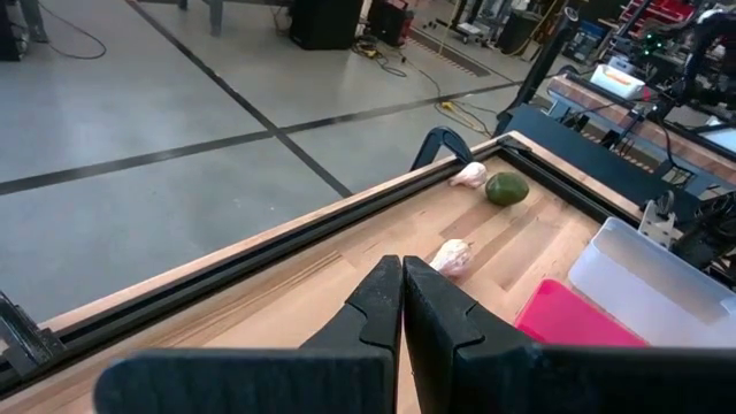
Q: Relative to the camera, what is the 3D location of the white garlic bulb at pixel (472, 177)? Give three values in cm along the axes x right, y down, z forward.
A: (16.6, -5.4, 61.0)
